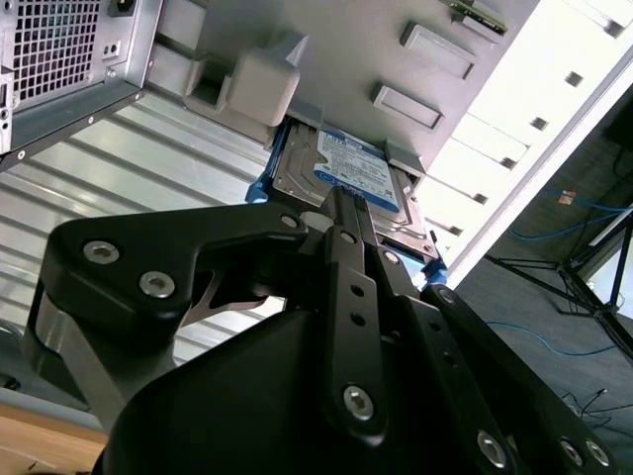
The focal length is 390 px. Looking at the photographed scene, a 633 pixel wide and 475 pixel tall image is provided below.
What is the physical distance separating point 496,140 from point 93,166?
369mm

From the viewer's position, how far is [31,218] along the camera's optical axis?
1.313ft

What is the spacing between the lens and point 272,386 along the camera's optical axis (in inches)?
2.68

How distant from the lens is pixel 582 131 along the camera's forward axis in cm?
32.9

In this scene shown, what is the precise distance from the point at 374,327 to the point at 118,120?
342mm

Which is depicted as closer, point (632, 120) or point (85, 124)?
point (85, 124)

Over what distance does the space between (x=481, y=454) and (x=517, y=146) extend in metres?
0.335

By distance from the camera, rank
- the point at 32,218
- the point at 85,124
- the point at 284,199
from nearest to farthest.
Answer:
the point at 284,199 < the point at 85,124 < the point at 32,218

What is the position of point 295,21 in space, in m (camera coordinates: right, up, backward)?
(-0.015, 0.160, -0.291)

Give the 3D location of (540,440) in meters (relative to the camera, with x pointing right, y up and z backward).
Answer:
(0.046, -0.042, -0.079)

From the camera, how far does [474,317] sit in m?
0.115

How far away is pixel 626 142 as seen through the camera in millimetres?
1138

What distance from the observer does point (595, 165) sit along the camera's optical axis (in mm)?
1181

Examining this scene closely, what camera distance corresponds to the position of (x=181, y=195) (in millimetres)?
380

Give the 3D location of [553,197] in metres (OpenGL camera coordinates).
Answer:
(0.762, 0.122, -1.243)

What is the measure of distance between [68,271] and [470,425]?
0.250 ft

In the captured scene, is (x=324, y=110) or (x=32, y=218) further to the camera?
(x=32, y=218)

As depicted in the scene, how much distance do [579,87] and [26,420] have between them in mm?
1088

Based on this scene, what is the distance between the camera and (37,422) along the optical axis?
822 millimetres

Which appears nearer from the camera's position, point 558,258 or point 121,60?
point 121,60

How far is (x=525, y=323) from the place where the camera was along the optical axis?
153.0 cm

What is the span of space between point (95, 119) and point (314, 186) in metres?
0.162

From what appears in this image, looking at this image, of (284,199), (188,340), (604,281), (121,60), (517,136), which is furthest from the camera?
(604,281)
